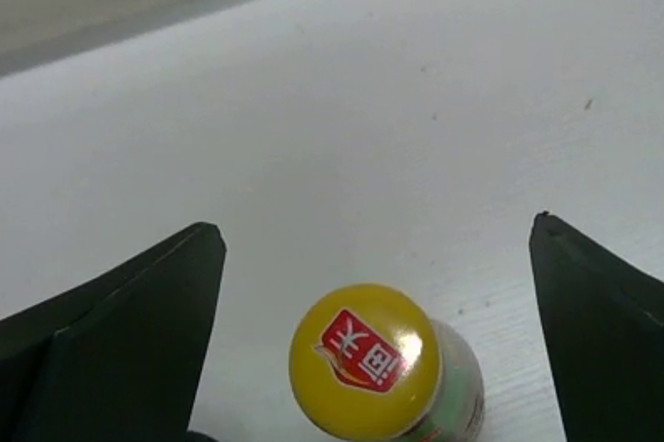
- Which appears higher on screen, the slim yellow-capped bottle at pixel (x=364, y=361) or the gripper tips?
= the gripper tips
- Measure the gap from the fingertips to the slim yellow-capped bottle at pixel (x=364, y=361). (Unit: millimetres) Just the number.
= 27
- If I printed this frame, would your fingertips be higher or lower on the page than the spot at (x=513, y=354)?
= higher
